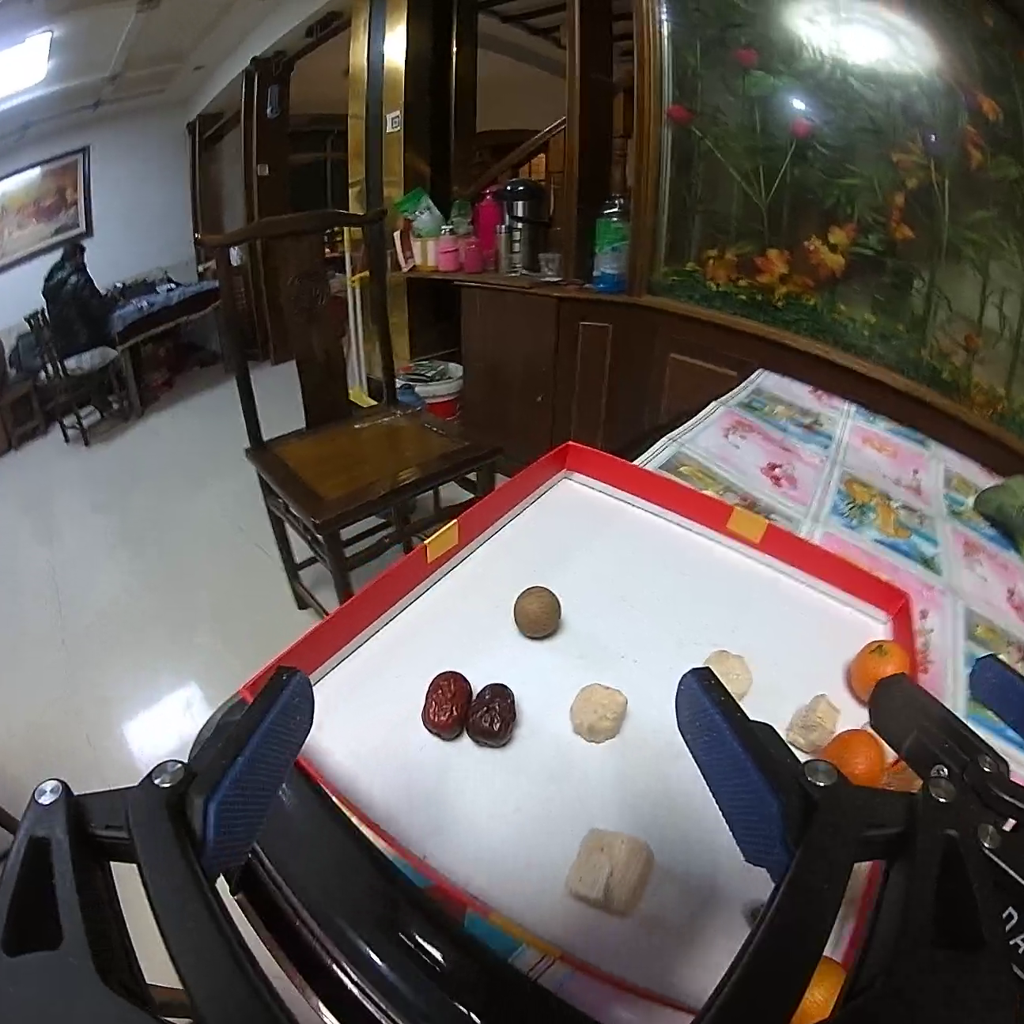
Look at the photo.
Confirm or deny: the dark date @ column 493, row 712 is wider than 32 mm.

no

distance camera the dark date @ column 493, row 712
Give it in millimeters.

approx. 179 mm

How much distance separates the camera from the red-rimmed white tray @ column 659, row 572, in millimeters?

approx. 269 mm

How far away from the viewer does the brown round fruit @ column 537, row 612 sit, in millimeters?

approx. 218 mm

